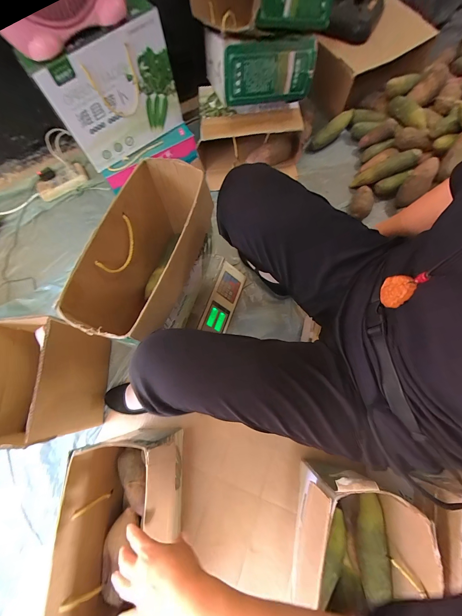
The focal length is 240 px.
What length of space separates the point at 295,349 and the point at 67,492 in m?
0.471

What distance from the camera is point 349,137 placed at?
3.245 feet

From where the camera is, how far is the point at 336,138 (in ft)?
3.205

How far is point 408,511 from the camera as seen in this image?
16.12 inches

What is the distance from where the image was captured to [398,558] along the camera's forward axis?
404mm

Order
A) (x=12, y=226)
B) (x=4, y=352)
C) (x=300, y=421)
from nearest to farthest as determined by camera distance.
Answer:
(x=300, y=421) → (x=4, y=352) → (x=12, y=226)

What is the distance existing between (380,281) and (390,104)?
0.992m

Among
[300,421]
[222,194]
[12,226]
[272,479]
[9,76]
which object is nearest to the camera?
[300,421]

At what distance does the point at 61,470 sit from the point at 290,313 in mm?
805

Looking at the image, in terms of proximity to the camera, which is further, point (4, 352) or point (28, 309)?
point (28, 309)

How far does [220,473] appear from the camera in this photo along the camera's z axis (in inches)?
24.53

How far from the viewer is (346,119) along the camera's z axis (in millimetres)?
957

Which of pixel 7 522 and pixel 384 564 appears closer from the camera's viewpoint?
pixel 384 564

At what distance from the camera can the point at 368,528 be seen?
457 mm

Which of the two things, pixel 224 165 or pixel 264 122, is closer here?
pixel 264 122

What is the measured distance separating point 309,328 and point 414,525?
450 mm

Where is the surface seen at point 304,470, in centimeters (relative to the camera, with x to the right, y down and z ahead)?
(17.4, 38.7, 55.3)

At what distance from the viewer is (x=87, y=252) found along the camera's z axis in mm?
434

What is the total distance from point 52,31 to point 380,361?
0.958 meters

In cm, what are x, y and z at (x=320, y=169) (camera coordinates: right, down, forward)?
(34.7, -53.4, 97.0)

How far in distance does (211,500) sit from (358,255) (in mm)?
676

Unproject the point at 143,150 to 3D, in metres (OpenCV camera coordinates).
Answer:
(-0.307, -0.542, 0.851)

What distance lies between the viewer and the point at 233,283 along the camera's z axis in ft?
2.497
